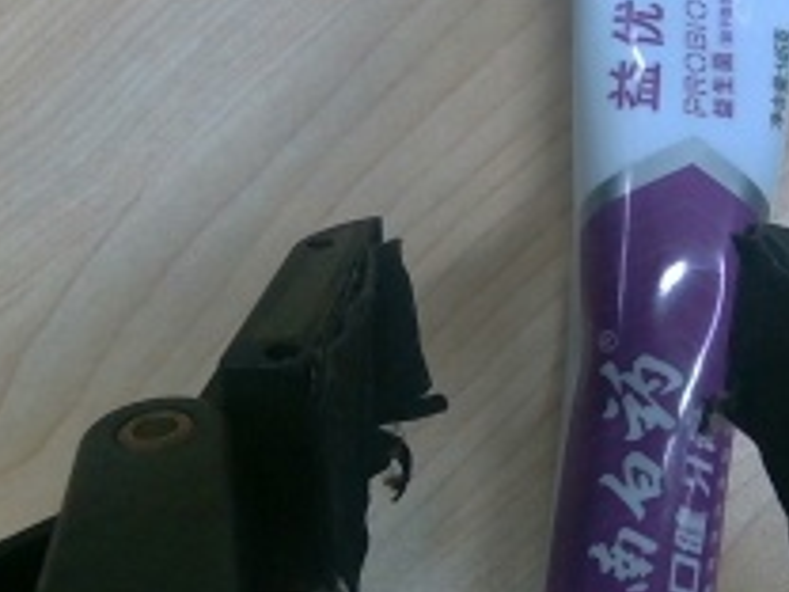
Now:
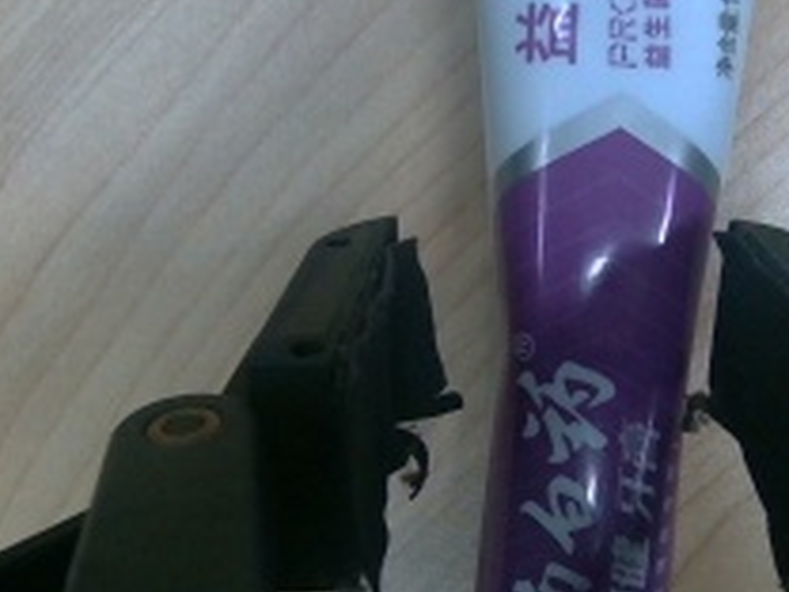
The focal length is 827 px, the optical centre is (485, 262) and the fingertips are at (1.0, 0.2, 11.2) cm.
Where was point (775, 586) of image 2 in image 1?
out of view
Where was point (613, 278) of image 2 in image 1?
[682, 286]
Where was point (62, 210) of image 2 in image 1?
[191, 219]
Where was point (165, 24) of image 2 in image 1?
[295, 66]
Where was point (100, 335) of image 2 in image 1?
[215, 331]
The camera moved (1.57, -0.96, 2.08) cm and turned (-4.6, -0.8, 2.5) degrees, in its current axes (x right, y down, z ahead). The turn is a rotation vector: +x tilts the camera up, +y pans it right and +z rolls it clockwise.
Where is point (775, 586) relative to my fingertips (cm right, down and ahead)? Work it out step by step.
Same point in image 1: out of view, so can't triangulate
Depth by eye ~ 13.3 cm
Right of the camera = (x - centre x) * depth / focal length = (775 - 485) * 13.3 / 827 = 4.7 cm
Down from the camera = (y - centre y) * depth / focal length = (586 - 262) * 13.3 / 827 = 5.2 cm
Offset = (right, down, depth) - fingertips = (4.7, 5.2, 13.3) - (1.0, 0.2, 11.2) = (3.7, 5.0, 2.1) cm
Between the fingers? no
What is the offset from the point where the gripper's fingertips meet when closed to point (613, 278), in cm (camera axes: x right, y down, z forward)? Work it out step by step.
Same point in image 1: (682, 286)
Lens distortion: small
With the camera's turn undone = (682, 286) rotated by (4.6, 0.8, -2.5) degrees = (694, 211)
Shift in x = 694 - 613 = 81 px
Pixels from centre = 694 - 485 = 209 px
Depth = (focal length * move right - pixels from centre * move ahead) / shift = (827 * 1.57 - 209 * 2.08) / 81 = (1298.39 - 434.72) / 81 = 863.67 / 81 = 10.7 cm
Right of the camera = (x - centre x) * depth / focal length = (613 - 485) * 10.7 / 827 = 1.7 cm
Down from the camera = (y - centre y) * depth / focal length = (278 - 262) * 10.7 / 827 = 0.2 cm
Offset = (right, down, depth) - fingertips = (1.7, 0.2, 10.7) - (1.0, 0.2, 11.2) = (0.7, 0.0, -0.5) cm
Between the fingers? yes
